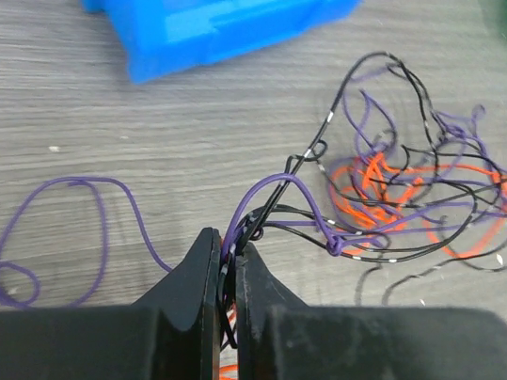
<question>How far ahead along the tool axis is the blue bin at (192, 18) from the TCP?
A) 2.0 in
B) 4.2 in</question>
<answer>B</answer>
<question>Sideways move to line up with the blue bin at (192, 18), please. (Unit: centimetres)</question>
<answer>left: 1.8 cm</answer>
